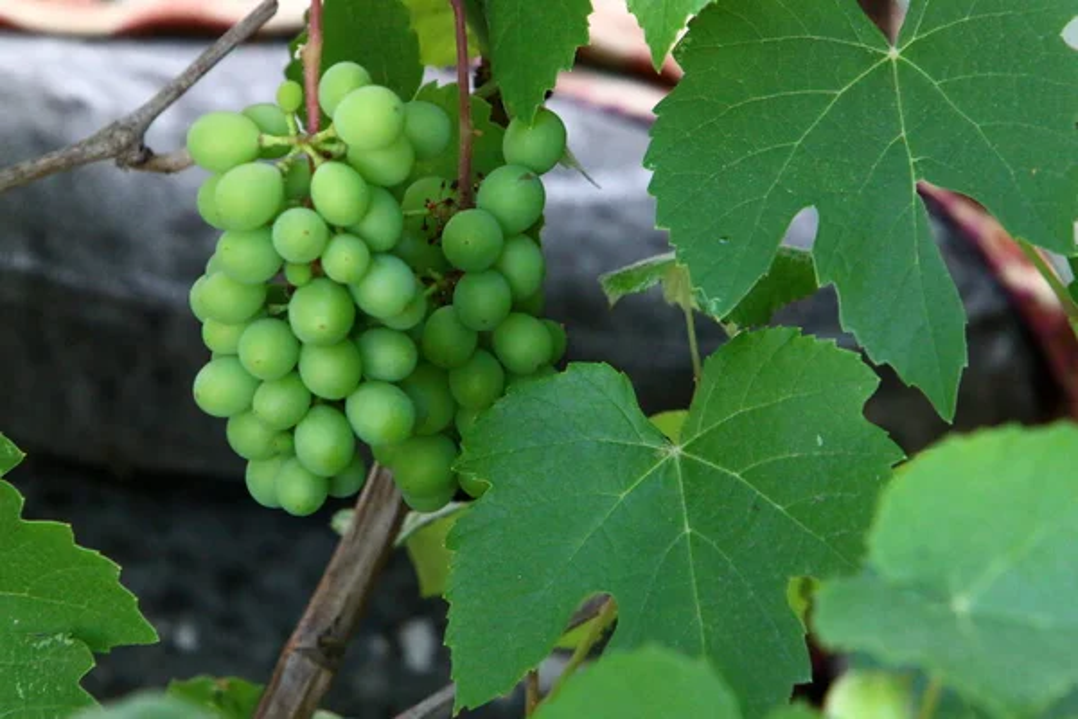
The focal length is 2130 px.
How much is the width of the green grape seen at (223, 141) in meters?
About 0.015 m.
How much is the width of the bunch of green grapes in meters?
About 0.088 m.
Set the gripper width for the grape leaf seen at (665, 513): how wide is it in meters?
About 0.118 m.
What's the distance to the green grape seen at (223, 141) from the camera position in meters?
About 0.527 m.
